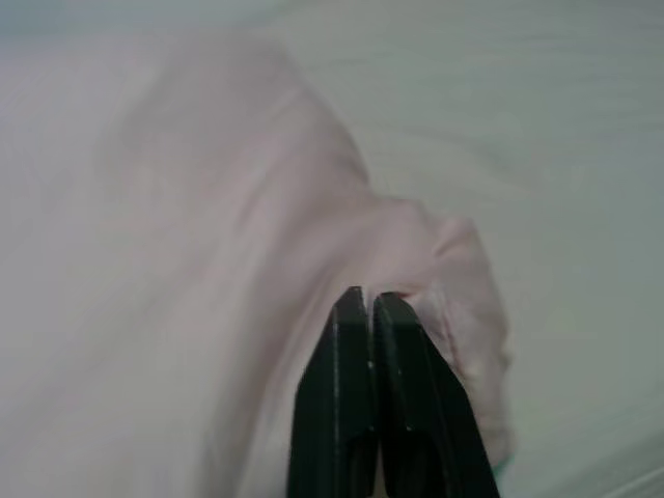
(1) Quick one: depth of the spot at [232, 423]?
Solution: 9.9 cm
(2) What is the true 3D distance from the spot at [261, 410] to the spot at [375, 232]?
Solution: 6.6 cm
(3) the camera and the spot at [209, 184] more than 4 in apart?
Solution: yes
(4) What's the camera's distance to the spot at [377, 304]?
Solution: 9.6 cm
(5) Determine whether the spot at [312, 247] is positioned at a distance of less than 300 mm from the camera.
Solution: yes
